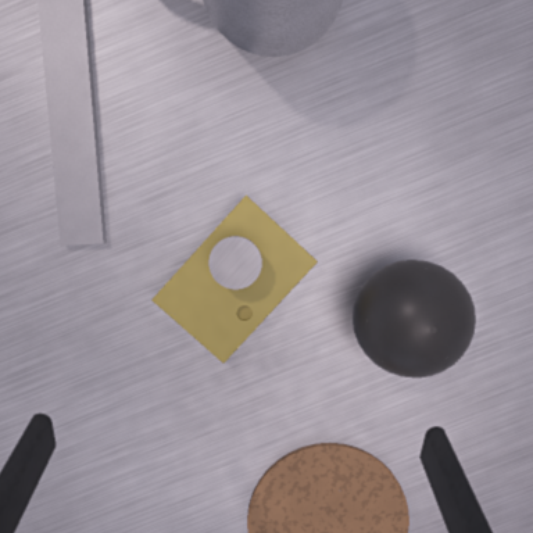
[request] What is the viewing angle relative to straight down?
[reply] 4 deg.
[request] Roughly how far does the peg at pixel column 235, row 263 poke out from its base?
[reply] 0.02 meters.
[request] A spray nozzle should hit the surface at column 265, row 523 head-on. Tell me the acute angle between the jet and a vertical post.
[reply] 0 deg.
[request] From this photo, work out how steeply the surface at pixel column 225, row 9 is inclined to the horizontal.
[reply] 90 deg.
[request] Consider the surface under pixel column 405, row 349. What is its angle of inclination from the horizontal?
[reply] 30 deg.
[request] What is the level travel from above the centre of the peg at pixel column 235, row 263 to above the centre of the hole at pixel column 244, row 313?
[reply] 0.03 meters.
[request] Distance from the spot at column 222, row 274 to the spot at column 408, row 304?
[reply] 0.08 meters.
